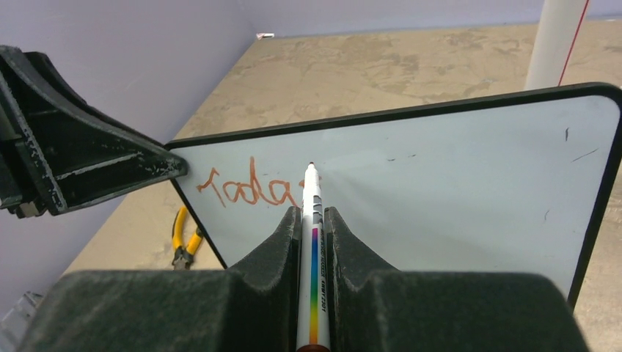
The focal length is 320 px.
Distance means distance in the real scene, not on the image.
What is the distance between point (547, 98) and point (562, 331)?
0.172 m

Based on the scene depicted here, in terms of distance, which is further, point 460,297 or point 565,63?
point 565,63

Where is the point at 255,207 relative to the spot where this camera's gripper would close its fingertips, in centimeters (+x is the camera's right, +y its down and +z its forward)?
(-4.9, -0.4, 11.4)

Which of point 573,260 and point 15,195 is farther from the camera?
point 573,260

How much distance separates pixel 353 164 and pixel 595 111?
5.16 inches

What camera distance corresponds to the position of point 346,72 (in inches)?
23.36

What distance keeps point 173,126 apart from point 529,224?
66.7 cm

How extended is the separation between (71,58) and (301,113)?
1.263 ft

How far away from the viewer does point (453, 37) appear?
0.549 m

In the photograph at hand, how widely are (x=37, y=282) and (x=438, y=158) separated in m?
0.666

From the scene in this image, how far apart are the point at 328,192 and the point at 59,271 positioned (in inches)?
22.78

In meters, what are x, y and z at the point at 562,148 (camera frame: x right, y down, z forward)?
(0.136, -0.018, 0.174)

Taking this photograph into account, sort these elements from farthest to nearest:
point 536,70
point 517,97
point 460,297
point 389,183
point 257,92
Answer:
point 257,92 > point 536,70 > point 389,183 > point 517,97 > point 460,297

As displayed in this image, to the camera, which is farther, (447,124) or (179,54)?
(179,54)

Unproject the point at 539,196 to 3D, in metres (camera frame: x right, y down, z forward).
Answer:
(0.137, 0.010, 0.194)

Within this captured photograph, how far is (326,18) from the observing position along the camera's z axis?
712 mm

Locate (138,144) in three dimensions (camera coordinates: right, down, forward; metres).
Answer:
(-0.125, -0.025, 0.221)

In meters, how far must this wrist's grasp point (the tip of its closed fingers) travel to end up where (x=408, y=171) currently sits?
0.089

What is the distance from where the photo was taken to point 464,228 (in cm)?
22.0

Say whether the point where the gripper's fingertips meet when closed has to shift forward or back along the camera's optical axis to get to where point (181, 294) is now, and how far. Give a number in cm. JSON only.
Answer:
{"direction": "back", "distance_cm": 11.2}

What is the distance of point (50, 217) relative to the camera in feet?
1.718

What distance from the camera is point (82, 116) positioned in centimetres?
19.6

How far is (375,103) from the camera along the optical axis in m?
0.517

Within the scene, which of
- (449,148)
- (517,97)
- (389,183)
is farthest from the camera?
(389,183)

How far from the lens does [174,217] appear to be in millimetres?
516

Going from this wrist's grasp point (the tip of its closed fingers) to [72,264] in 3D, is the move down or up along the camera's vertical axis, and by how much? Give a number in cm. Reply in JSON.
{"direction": "down", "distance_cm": 11.6}

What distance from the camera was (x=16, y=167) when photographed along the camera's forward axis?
18.4cm
